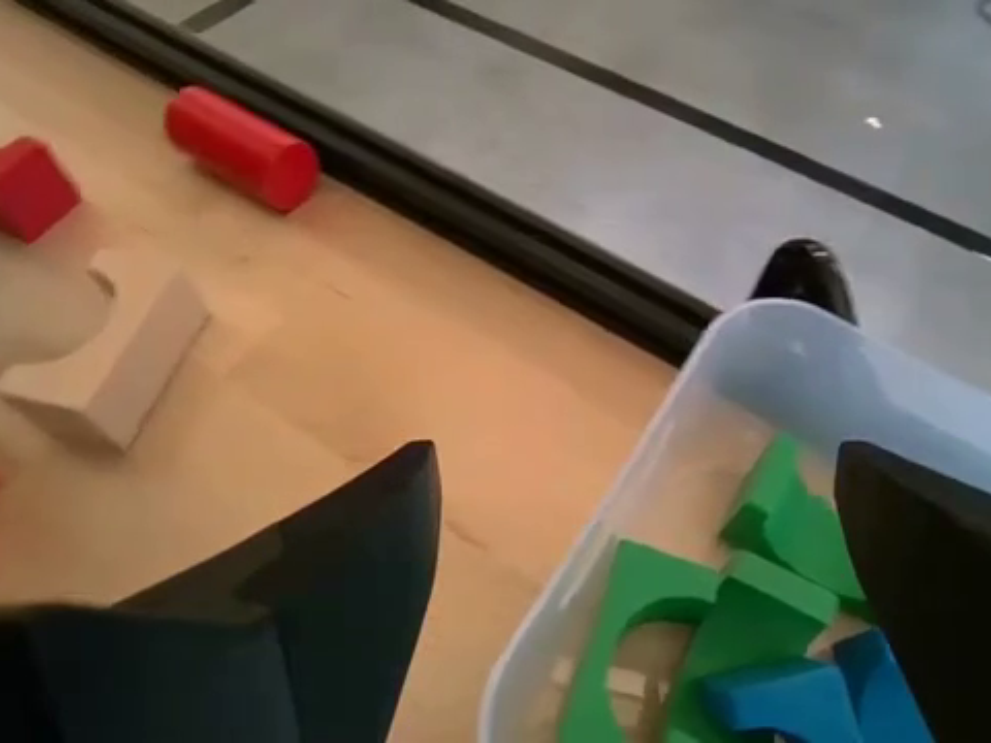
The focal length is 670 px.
Report the longest visible dimension of the red cylinder. Answer: Roughly 0.066 meters.
Before I do anything, I need to know how wide the red cylinder is. Answer: Roughly 0.030 meters.
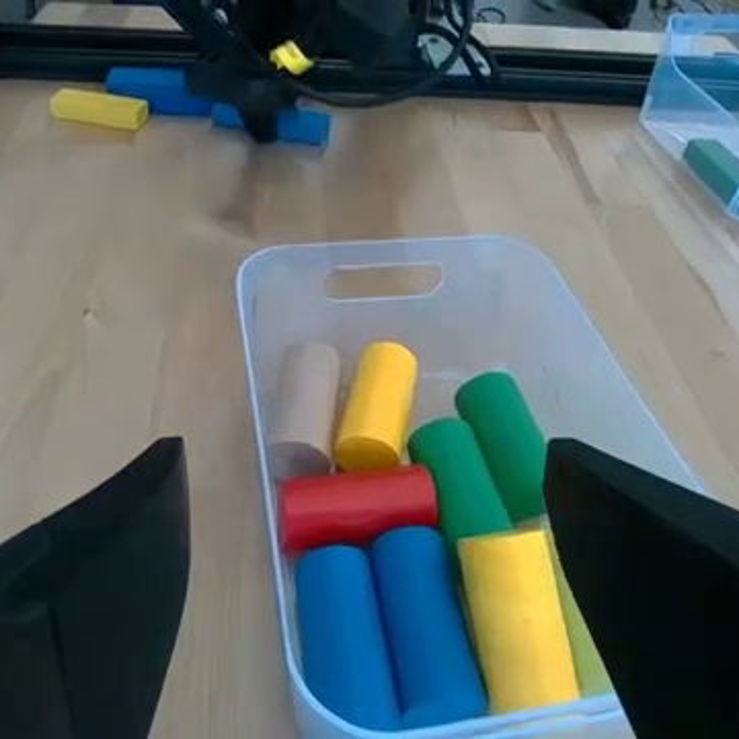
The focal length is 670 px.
Report the longest visible dimension of the green block @ column 489, row 401. Answer: Roughly 0.069 meters.
Before I do anything, I need to know how wide the green block @ column 489, row 401 is. Answer: Roughly 0.026 meters.
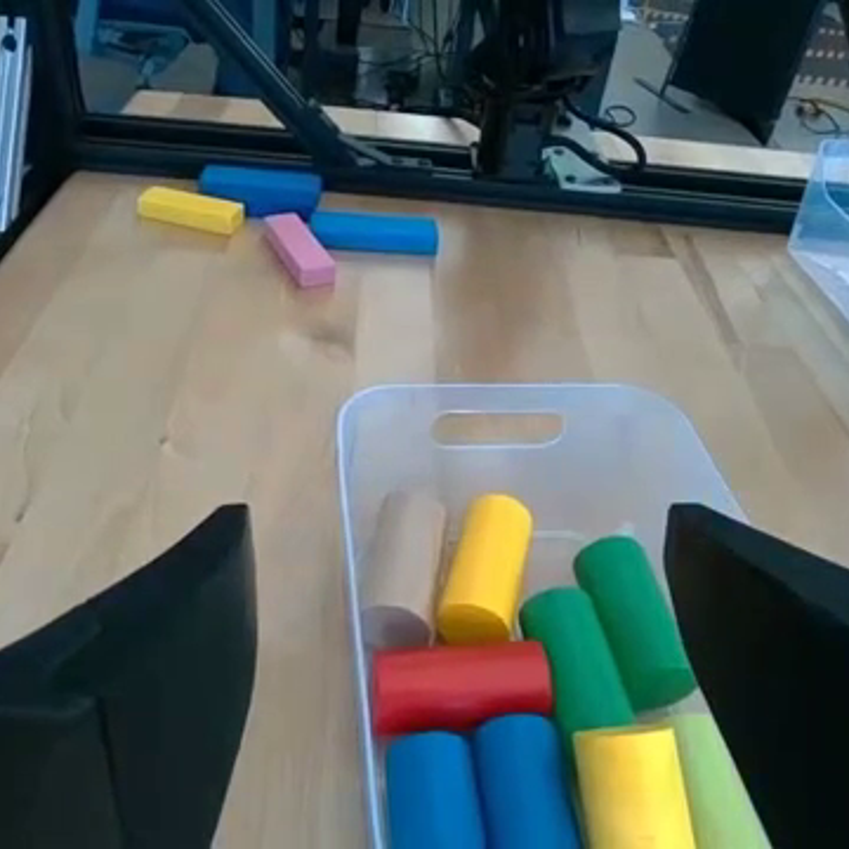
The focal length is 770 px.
Report the longest visible dimension of the red block @ column 446, row 685. Answer: Roughly 0.062 meters.
Before I do anything, I need to know how wide the red block @ column 446, row 685 is. Answer: Roughly 0.027 meters.
